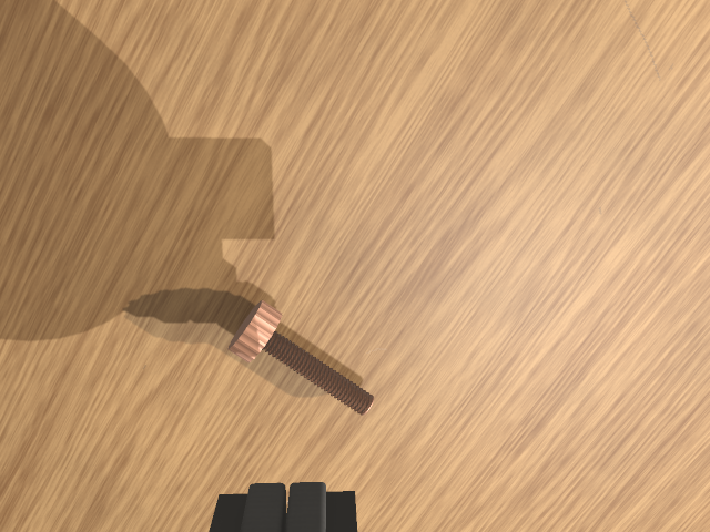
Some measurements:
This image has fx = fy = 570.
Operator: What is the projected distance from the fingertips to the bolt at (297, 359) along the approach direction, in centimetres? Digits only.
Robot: 6.2
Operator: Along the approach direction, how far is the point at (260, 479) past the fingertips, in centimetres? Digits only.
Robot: 7.5
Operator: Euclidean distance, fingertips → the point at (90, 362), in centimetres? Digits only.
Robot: 10.6
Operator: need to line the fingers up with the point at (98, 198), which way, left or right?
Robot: left
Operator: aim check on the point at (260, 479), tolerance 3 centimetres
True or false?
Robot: False.
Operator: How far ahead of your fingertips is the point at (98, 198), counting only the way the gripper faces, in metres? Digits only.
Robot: 0.076
